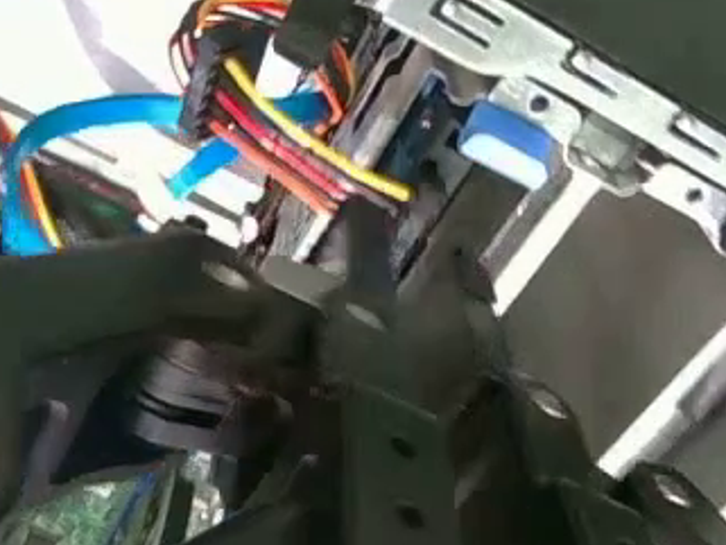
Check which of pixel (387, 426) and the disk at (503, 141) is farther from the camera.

The disk at (503, 141).

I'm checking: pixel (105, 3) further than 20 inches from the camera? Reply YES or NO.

NO.

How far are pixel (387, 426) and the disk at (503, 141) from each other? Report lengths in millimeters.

82 millimeters.

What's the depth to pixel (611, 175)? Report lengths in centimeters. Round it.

17 centimeters.

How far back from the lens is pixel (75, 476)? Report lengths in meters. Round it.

0.10 meters.

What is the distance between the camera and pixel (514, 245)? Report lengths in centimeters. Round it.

18 centimeters.

